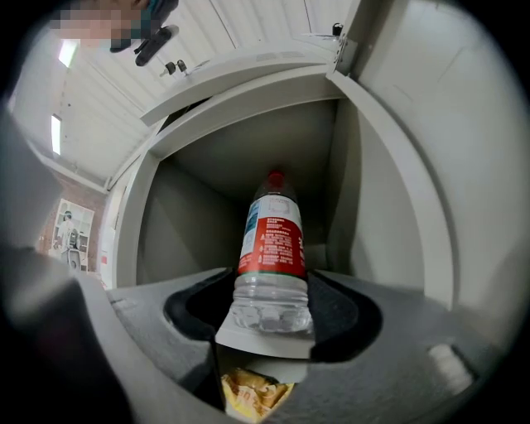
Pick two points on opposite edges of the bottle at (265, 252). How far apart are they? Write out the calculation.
Physical span ≈ 5.2 cm
Edge pixels: (240, 255), (302, 249)
Span in the image = √((302 - 240)² + (255 - 249)²) = 62 px
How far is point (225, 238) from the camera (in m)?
0.348
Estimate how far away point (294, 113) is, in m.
0.135
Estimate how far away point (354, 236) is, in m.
0.150
